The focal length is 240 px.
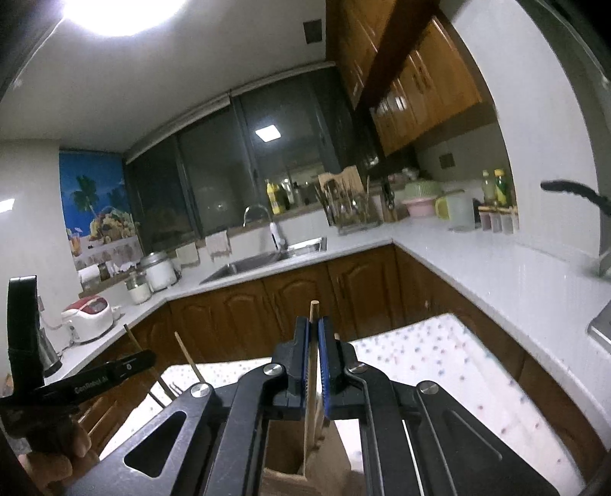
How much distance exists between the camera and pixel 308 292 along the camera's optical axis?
1.238m

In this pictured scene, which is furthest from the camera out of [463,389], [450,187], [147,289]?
[147,289]

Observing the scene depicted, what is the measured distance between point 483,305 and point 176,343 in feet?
5.234

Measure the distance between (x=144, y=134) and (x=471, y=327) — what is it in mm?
2719

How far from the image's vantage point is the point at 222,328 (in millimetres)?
1336

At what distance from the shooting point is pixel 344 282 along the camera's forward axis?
47.69 inches

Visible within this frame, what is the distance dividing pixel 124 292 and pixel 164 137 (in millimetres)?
1469

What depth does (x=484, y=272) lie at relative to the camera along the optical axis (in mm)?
476

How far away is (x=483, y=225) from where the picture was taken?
0.753 meters

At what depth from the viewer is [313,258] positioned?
3.878 ft

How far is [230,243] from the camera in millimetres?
1769

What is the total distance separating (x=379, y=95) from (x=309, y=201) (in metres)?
0.944

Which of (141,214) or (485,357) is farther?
(141,214)

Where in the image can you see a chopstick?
(311, 366)

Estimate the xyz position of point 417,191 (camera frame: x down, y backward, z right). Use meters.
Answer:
(-0.464, -1.385, 0.701)

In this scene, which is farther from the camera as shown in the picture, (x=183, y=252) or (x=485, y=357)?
(x=183, y=252)

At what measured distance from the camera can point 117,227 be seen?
1.619m

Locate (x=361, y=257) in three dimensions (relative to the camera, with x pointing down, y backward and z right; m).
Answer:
(-0.023, -1.173, 0.258)
